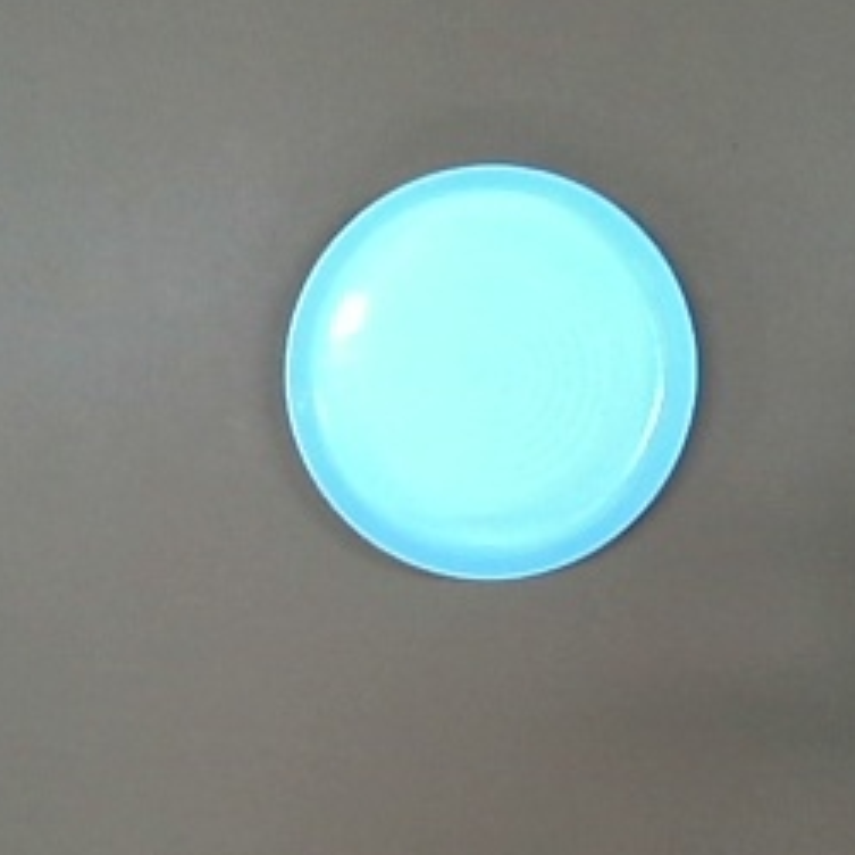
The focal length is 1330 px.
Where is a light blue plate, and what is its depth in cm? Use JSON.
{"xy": [492, 362], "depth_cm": 60.6}
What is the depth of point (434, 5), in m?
0.594
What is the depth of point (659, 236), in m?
0.605
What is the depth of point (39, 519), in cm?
63.5
